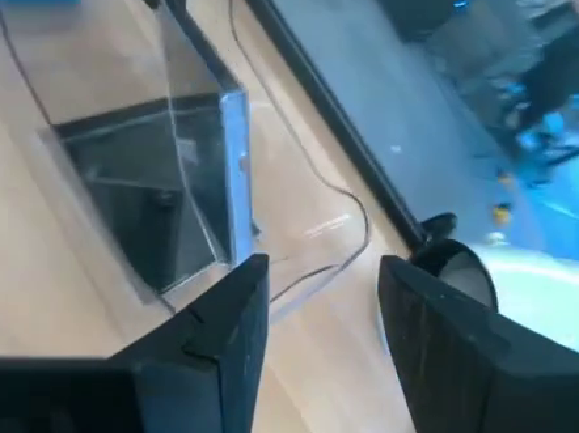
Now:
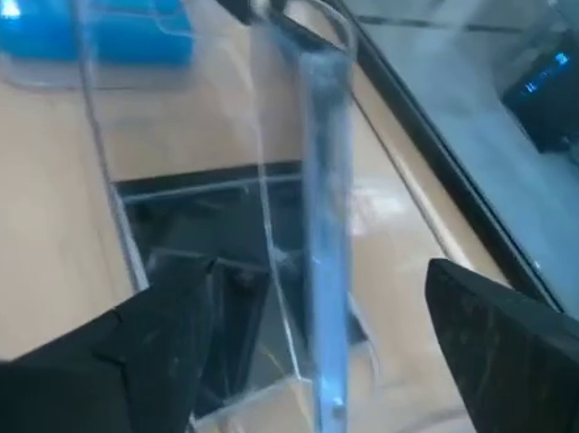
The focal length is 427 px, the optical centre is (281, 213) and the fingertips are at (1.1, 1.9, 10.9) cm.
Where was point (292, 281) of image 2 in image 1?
[202, 196]
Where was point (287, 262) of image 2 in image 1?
[196, 180]
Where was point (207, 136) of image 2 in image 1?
[110, 76]
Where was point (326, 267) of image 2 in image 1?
[238, 193]
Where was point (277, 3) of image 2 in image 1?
out of view
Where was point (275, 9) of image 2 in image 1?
[178, 1]
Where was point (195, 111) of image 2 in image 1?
[93, 53]
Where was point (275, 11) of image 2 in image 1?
[178, 3]
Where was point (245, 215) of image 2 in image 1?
[156, 144]
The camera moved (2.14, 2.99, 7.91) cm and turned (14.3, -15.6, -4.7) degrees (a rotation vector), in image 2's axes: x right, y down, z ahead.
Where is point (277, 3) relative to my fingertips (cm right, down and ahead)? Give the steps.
Same point in image 1: out of view, so can't triangulate
Depth ≈ 18.8 cm
Right of the camera ≈ -0.2 cm
Down from the camera ≈ -9.4 cm
From the fingertips = (right, down, depth) - fingertips = (-0.2, -9.4, 18.8) - (1.1, 1.9, 10.9) = (-1.3, -11.3, 7.9) cm
Between the fingers? no
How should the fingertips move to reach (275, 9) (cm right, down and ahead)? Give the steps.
Same point in image 1: (178, 1)
Lens distortion: small
Without the rotation = (178, 1) rotated by (-14.3, 15.6, 4.7) degrees = (312, 123)
Parallax in y = 123 - 9 = 114 px
Pixels from centre = 123 - 213 = -90 px
Depth = (focal length × move down - pixels from centre × move ahead) / parallax = (427 × 2.99 - (-90) × 7.91) / 114 = (1276.73 - (-711.9)) / 114 = 1988.63 / 114 = 17.4 cm
Right of the camera = (x - centre x) × depth / focal length = (275 - 281) × 17.4 / 427 = -0.2 cm
Down from the camera = (y - centre y) × depth / focal length = (9 - 213) × 17.4 / 427 = -8.3 cm
From the fingertips = (right, down, depth) - fingertips = (-0.2, -8.3, 17.4) - (1.1, 1.9, 10.9) = (-1.3, -10.2, 6.5) cm
Between the fingers? no
